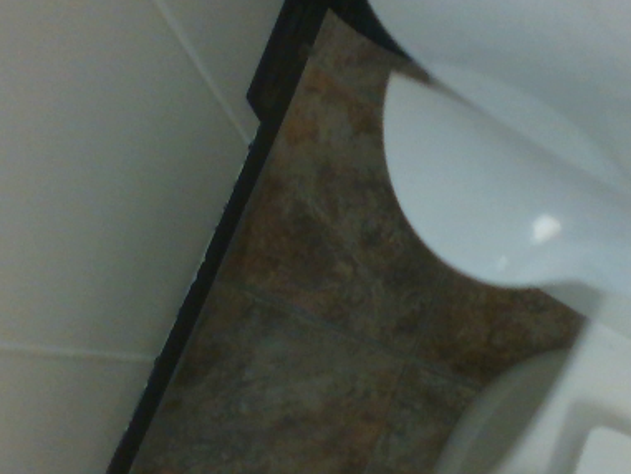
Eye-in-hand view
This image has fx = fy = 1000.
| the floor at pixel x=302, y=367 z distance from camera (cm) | 88.3 |
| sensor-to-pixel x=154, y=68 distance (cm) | 53.6 |
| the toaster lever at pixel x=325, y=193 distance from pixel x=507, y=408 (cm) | not in frame |
